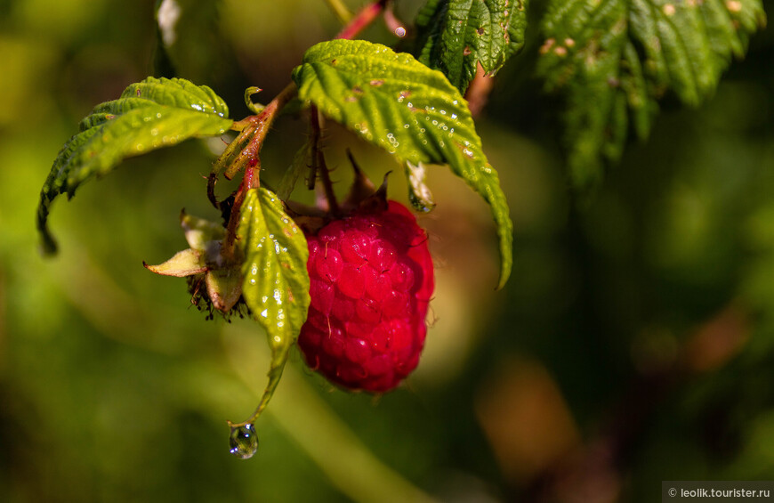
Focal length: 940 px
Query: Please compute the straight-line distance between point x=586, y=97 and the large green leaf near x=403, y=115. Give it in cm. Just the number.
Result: 2.9
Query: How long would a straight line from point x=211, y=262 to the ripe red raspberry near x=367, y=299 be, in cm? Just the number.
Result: 1.8
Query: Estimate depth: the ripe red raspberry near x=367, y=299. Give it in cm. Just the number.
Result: 10.4
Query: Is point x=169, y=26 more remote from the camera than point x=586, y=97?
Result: yes
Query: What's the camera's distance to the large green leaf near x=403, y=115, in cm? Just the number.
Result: 8.8
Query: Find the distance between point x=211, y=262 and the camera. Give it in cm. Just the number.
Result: 9.9
